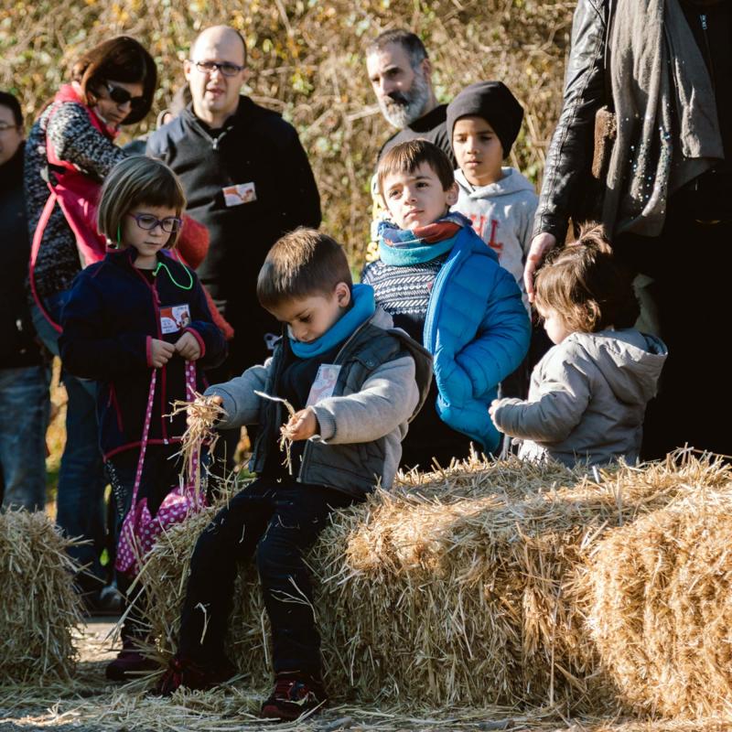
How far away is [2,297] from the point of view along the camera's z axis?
1432cm

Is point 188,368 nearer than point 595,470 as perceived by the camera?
No

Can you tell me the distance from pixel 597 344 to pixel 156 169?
217cm

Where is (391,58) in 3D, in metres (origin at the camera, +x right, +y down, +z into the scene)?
(0.13, -1.63, 13.98)

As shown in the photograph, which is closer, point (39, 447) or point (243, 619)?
point (243, 619)

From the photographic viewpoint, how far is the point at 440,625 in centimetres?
816

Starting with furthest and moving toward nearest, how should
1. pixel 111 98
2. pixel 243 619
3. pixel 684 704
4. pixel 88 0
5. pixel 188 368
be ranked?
pixel 88 0, pixel 111 98, pixel 188 368, pixel 243 619, pixel 684 704

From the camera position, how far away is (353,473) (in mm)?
9117

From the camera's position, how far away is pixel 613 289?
10031mm

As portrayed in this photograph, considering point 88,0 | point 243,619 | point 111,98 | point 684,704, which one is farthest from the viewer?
point 88,0

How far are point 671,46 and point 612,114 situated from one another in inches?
21.1

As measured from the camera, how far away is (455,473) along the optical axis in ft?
32.0

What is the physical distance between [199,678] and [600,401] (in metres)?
1.94

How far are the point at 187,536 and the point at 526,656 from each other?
1.97 metres

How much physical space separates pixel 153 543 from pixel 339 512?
1281 millimetres

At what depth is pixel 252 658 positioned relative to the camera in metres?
9.15

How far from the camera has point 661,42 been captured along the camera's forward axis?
32.0 feet

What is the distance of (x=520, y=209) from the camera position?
12.6 m

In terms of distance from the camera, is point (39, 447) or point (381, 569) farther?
point (39, 447)

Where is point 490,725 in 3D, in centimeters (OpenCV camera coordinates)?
(36, 104, 765)

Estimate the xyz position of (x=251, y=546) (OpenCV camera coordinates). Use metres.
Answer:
(-0.40, 0.62, 9.07)

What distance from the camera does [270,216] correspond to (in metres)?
13.9

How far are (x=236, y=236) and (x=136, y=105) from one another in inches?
34.1
